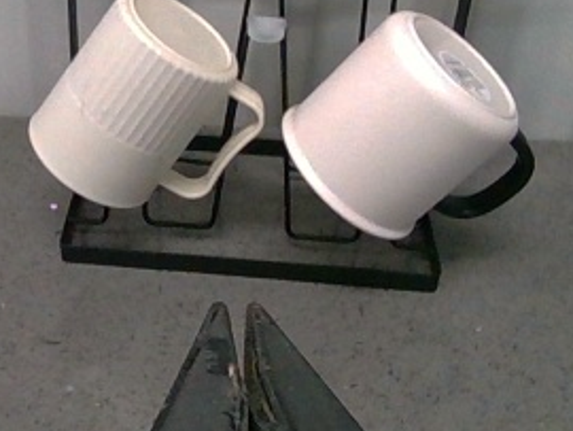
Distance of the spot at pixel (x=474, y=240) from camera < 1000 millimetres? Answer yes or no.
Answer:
yes
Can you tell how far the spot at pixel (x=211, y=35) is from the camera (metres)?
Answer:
0.457
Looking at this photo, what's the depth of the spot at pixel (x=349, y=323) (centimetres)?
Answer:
49.4
